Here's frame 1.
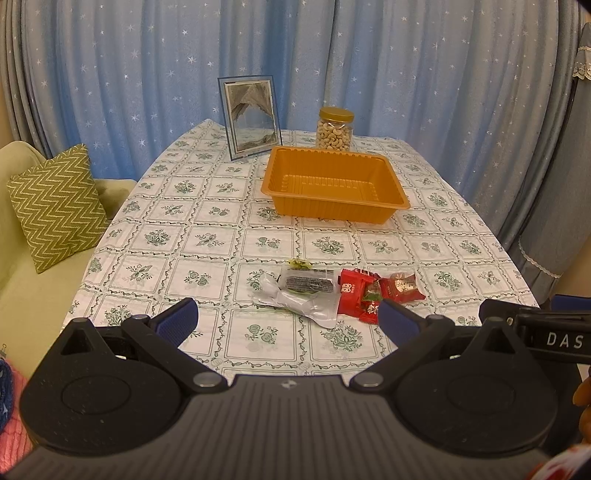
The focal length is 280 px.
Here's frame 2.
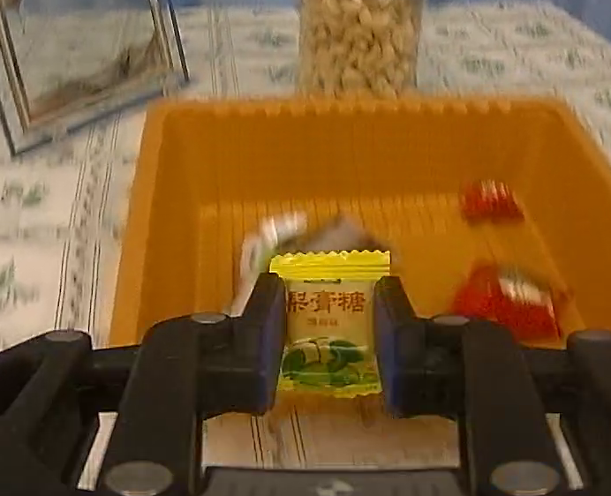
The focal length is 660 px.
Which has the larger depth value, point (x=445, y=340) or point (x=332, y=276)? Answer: point (x=332, y=276)
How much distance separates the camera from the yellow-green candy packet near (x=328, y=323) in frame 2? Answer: 14.7 cm
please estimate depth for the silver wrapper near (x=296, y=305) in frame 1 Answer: 34.3 cm
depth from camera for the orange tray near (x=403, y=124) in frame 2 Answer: 40.4 cm
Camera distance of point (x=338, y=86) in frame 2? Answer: 49.5 cm
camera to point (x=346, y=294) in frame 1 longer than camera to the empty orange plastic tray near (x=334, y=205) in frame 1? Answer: no
